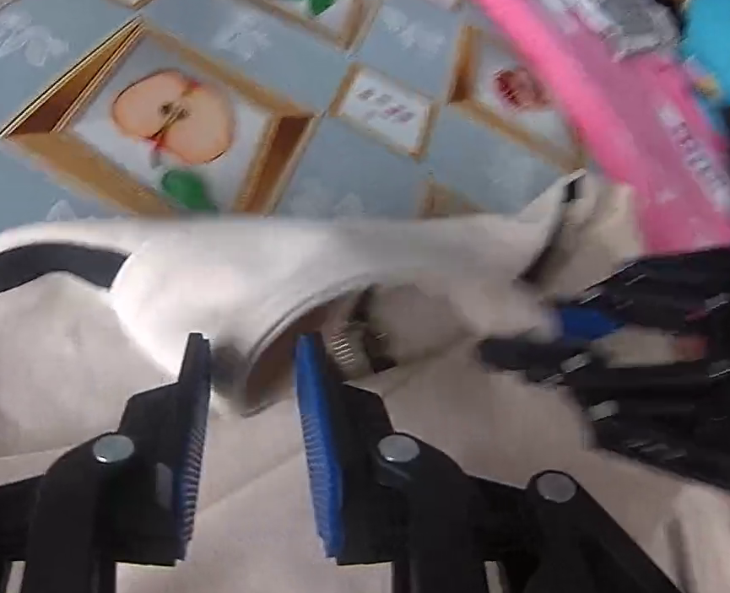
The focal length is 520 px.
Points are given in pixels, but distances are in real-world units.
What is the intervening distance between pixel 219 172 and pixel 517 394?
0.187 meters

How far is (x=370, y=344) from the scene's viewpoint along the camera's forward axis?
0.215 metres

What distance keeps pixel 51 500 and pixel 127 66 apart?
0.871ft

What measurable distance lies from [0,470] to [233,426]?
0.274 ft

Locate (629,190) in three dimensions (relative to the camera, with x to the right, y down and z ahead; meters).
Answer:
(0.212, -0.074, 0.366)

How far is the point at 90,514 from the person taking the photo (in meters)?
0.062

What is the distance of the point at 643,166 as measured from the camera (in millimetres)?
468

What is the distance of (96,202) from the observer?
0.677ft

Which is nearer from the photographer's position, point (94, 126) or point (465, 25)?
point (94, 126)

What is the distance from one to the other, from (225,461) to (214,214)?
11.8cm

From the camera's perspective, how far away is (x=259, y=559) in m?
0.163

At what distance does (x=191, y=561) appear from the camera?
0.480 ft

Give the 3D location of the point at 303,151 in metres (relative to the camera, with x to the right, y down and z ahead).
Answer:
(-0.033, -0.081, 0.282)

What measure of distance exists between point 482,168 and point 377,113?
8.1 cm

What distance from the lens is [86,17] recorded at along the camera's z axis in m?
0.253

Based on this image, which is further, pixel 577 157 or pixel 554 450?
pixel 577 157

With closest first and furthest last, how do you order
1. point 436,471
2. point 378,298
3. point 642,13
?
1. point 436,471
2. point 378,298
3. point 642,13

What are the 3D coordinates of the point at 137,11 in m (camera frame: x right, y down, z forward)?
(-0.142, -0.185, 0.276)

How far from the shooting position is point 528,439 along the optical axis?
245 mm

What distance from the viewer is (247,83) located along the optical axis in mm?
293

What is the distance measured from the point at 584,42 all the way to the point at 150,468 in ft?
2.334

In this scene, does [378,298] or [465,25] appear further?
[465,25]

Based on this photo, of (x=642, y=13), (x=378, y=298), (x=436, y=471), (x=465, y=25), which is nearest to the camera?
(x=436, y=471)
